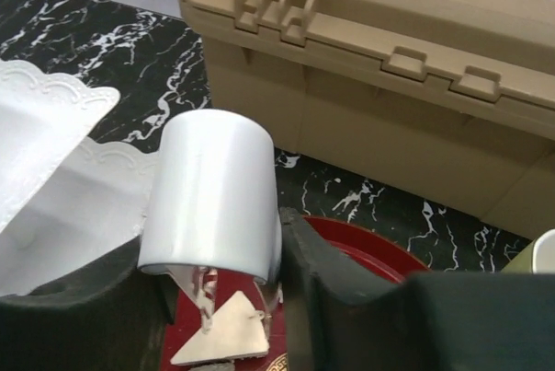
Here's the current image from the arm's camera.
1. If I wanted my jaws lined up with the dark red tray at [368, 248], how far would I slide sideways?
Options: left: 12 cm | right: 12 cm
right: 12 cm
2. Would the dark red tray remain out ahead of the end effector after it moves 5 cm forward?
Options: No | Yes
Yes
